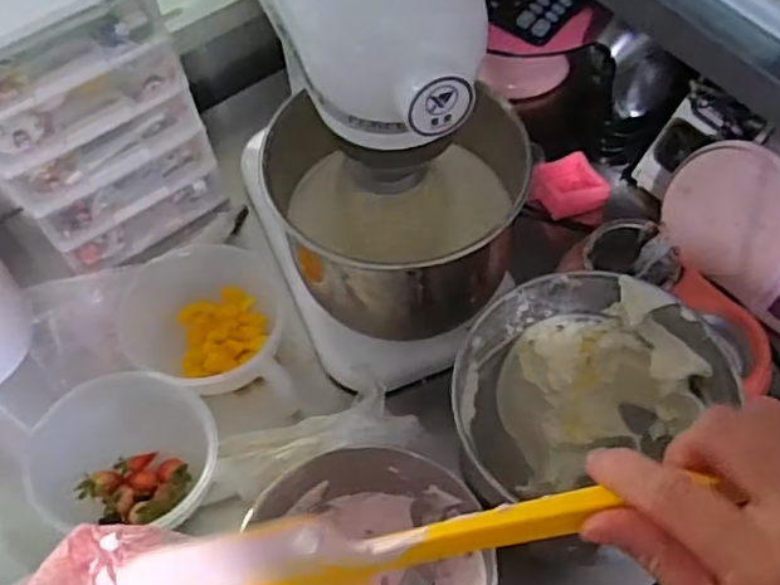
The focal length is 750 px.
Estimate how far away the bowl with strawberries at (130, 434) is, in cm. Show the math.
Opposite edges: (25, 451), (218, 451)
Physical size ≈ 18.0 cm
Size in the image = 218 - 25 = 193 px
Distance = focal length · physical size / size in the image = 750 · 18.0 / 193 = 69.9 cm
